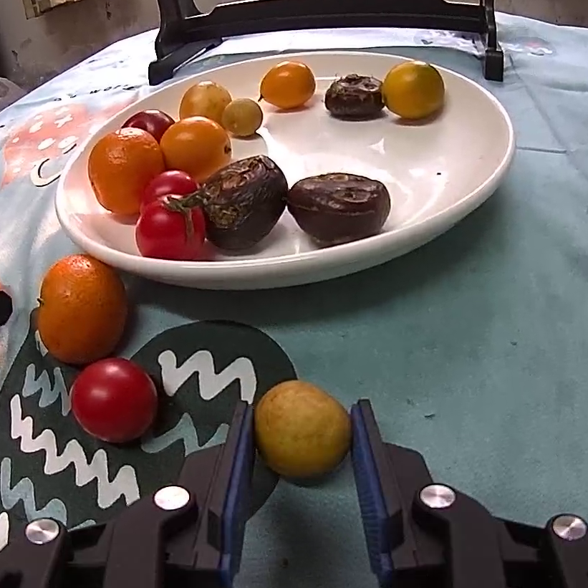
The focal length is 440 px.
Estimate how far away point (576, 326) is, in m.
0.15
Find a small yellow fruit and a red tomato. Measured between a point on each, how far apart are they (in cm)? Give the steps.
Small yellow fruit: at (302, 428), depth ≈ 11.1 cm
Red tomato: at (114, 399), depth ≈ 13.4 cm
Gap in the image plane ≈ 6.2 cm
Depth gap = 13.4 − 11.1 = 2.3 cm
Total distance = √(gap in the image plane² + depth gap²) = √(6.2² + 2.3²) = 6.6 cm
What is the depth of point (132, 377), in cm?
14.0
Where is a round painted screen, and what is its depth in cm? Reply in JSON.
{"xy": [318, 0], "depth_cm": 38.2}
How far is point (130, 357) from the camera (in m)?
0.17
